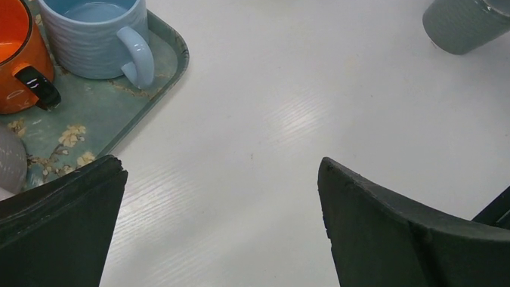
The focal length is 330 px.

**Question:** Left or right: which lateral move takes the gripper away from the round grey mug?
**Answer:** left

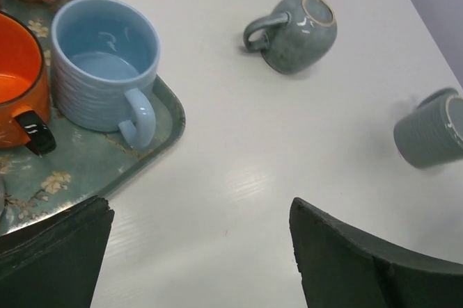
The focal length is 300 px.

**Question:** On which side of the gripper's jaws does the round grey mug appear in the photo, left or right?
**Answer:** right

